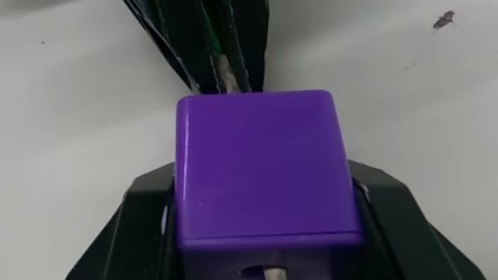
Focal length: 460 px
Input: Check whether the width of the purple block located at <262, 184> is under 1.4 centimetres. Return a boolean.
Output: false
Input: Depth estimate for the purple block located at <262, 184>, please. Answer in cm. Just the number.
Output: 7.2
